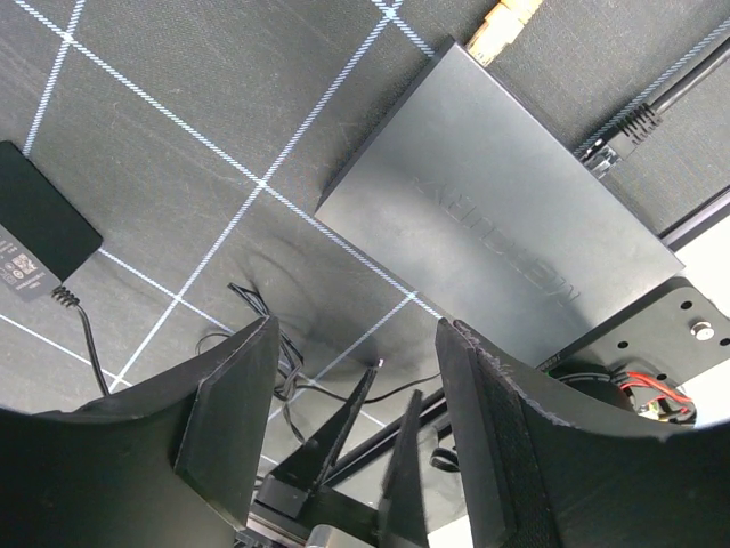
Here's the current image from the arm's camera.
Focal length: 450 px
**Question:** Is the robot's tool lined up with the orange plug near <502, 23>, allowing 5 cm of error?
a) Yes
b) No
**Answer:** b) No

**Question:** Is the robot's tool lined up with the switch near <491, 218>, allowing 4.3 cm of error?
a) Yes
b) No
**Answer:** b) No

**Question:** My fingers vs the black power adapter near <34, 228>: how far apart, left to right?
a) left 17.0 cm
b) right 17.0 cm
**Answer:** a) left 17.0 cm

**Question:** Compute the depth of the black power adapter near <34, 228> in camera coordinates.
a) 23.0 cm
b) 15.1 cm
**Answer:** a) 23.0 cm

